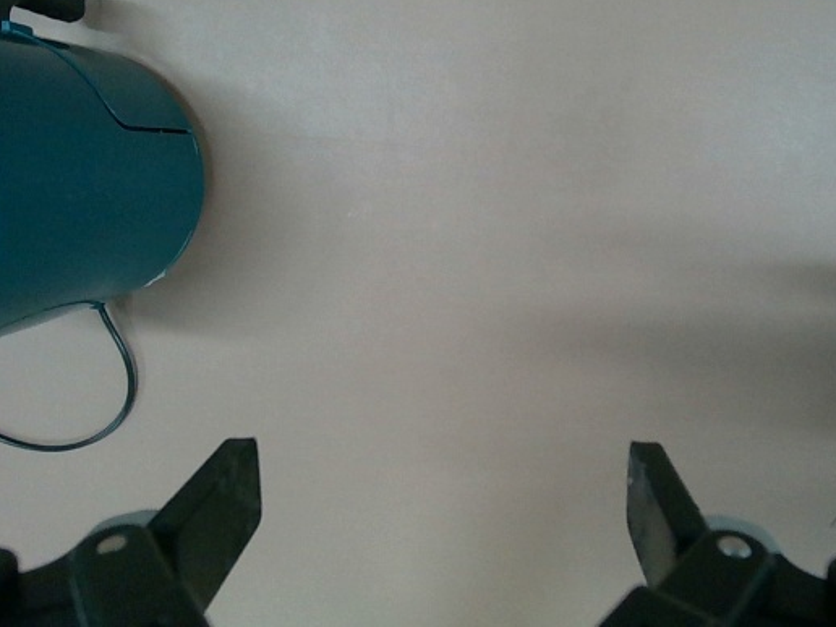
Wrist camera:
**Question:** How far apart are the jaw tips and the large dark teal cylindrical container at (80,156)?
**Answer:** Something like 37.8 centimetres.

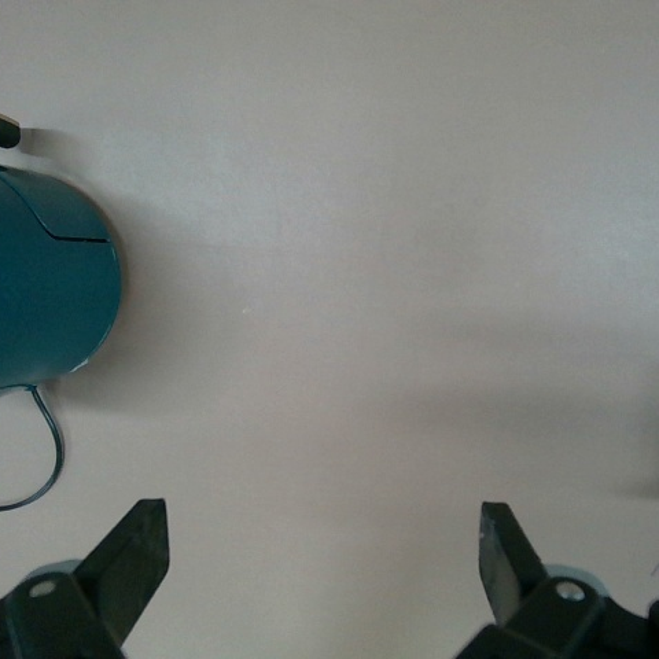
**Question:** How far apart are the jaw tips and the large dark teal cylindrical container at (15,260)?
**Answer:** Something like 37.9 centimetres.

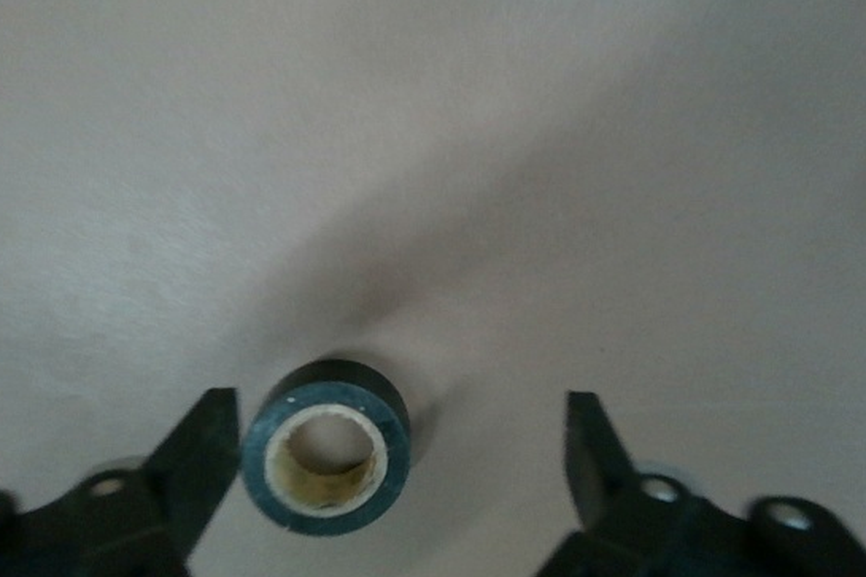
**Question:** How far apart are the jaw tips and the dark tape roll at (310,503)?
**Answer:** Something like 5.1 centimetres.

